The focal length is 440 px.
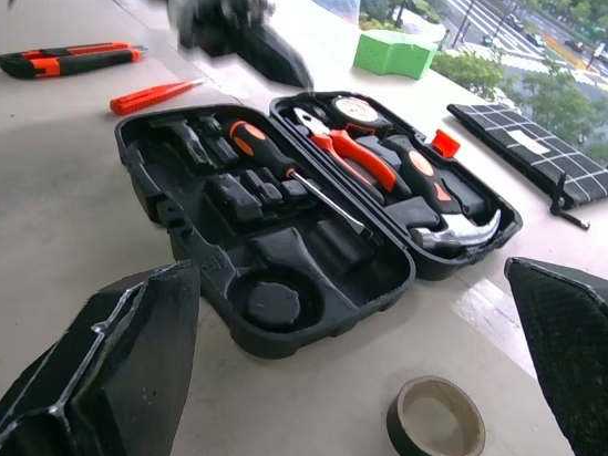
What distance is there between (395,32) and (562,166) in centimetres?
31.5

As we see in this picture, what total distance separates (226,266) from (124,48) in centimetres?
35.3

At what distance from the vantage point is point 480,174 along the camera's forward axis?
19.44 inches

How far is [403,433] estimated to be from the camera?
0.237 meters

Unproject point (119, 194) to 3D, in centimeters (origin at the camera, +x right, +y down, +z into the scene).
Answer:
(-14.5, -2.6, 34.4)

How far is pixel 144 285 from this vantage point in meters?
0.075

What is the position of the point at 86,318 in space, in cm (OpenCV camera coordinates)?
(-3.3, 1.4, 6.7)

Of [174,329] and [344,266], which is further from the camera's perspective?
[344,266]

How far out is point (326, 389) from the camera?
0.261 metres

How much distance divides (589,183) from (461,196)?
205 mm

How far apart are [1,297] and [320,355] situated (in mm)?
196

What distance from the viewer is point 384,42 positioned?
624 mm

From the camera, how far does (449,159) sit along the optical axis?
433 millimetres

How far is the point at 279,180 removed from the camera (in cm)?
36.5

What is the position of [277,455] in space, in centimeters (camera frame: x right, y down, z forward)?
(-1.4, 12.0, 22.8)

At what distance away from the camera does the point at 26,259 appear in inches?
11.13

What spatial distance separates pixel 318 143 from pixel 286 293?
17.5cm

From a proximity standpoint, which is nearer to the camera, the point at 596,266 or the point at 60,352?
the point at 60,352

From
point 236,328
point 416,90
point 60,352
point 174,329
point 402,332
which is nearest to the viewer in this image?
point 60,352

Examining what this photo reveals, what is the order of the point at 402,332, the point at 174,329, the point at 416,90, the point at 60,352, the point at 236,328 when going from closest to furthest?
the point at 60,352
the point at 174,329
the point at 236,328
the point at 402,332
the point at 416,90

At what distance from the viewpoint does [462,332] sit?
31.4 cm

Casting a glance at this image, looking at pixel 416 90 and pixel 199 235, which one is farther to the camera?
pixel 416 90

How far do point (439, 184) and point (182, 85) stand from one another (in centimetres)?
28.9
